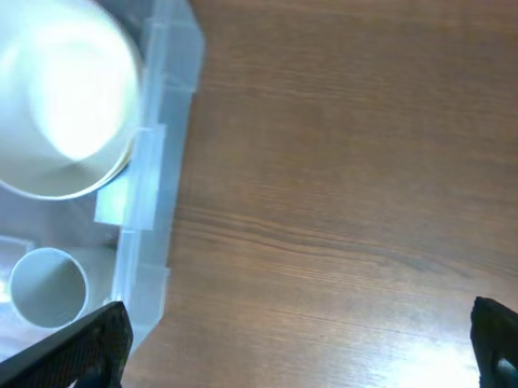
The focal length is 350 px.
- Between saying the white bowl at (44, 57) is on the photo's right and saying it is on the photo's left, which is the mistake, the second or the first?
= the first
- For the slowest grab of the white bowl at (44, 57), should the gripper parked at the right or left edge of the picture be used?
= right
